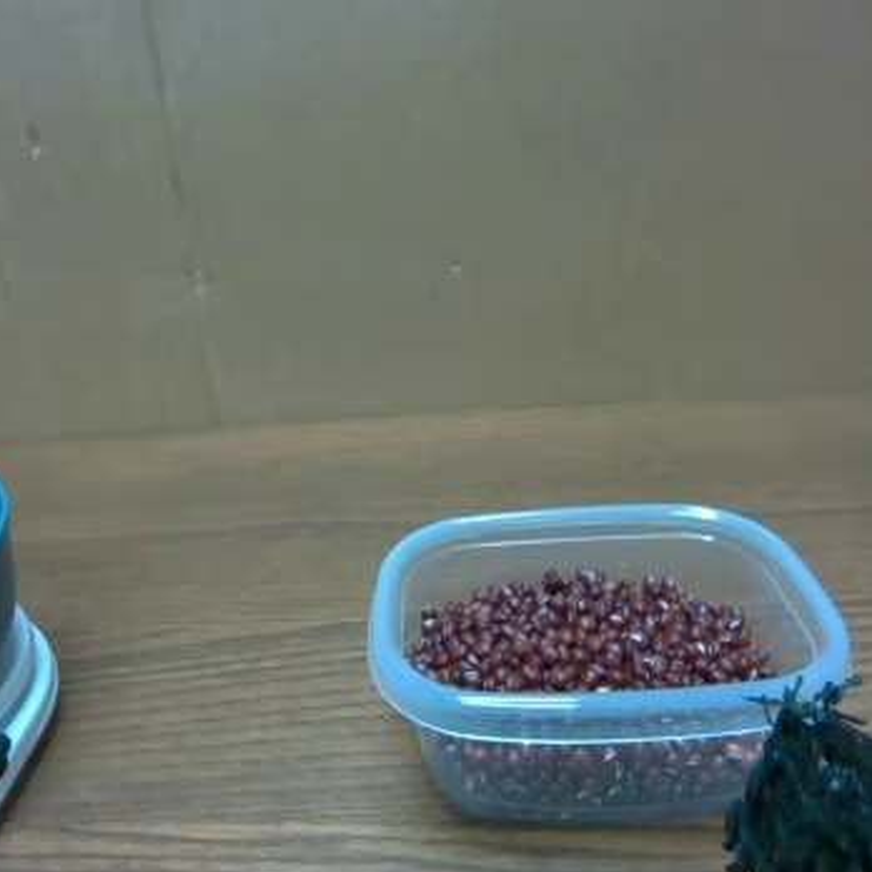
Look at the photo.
For the fingers to line up with the white scale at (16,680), the hand should shift 15.2 cm left.
The approach depth from the fingertips to the white scale is about 19.6 cm.
